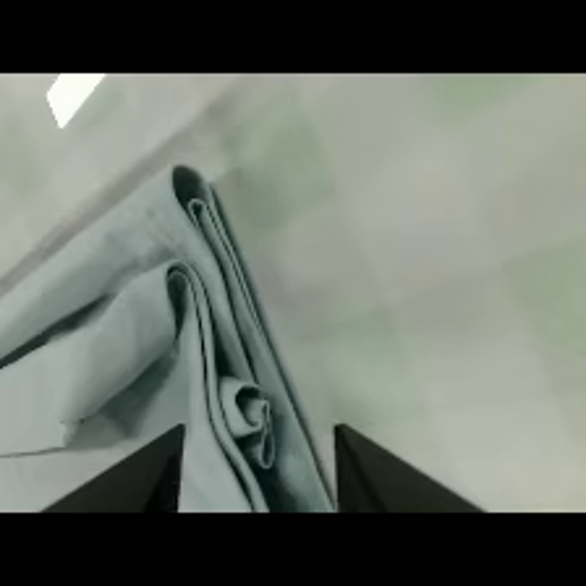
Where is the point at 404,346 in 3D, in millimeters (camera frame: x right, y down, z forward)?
(50, 7, 202)

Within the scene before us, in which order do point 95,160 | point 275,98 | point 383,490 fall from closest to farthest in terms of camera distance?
point 383,490 → point 275,98 → point 95,160

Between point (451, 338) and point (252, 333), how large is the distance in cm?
8.2

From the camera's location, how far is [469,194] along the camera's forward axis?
17.4cm

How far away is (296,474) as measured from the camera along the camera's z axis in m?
0.249

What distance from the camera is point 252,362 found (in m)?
0.246

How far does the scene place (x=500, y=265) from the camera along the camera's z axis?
0.569ft

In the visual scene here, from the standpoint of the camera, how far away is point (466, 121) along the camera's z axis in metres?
0.168

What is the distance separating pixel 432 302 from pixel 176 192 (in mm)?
111

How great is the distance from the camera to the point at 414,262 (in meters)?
0.191

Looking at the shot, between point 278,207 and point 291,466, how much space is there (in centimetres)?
10.7

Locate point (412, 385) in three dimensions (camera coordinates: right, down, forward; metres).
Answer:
(0.054, 0.021, 0.204)

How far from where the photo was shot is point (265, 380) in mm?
245

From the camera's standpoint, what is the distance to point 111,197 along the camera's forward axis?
0.284 meters

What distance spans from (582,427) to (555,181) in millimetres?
70

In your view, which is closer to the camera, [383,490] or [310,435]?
[383,490]

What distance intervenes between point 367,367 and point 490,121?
3.54 inches

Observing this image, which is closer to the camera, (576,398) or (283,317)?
(576,398)

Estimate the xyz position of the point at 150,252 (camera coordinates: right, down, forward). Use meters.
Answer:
(-0.044, -0.031, 0.252)

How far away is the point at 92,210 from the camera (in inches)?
11.68

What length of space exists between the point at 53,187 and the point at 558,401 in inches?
10.06

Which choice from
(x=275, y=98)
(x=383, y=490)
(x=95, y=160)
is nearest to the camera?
(x=383, y=490)

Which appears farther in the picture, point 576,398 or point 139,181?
point 139,181
